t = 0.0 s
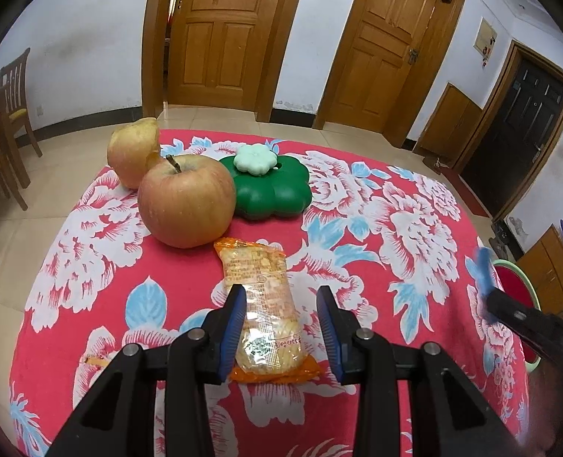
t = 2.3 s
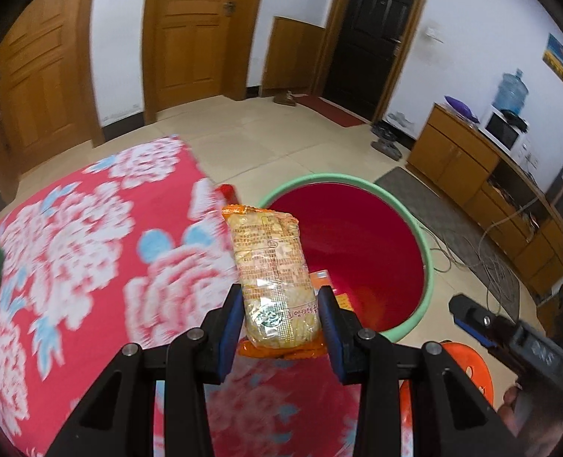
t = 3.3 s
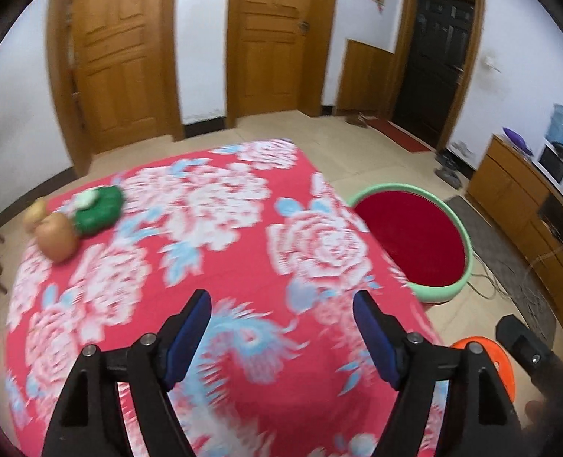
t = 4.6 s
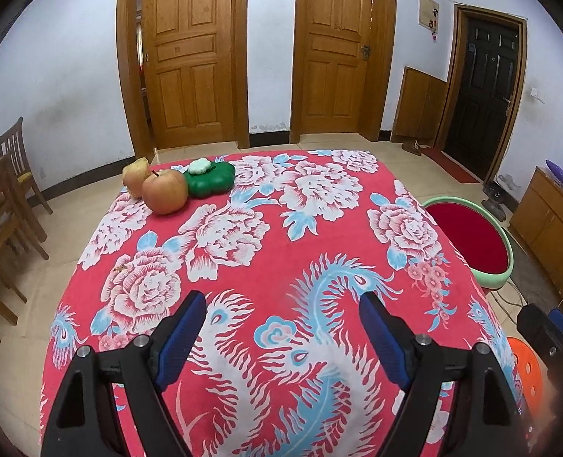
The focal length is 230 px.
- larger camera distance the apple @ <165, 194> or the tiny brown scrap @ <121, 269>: apple
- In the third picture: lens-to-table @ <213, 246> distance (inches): 9.7
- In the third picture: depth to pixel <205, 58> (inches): 48.8
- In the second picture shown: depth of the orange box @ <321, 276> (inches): 17.3
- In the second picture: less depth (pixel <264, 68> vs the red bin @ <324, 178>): red bin @ <324, 178>
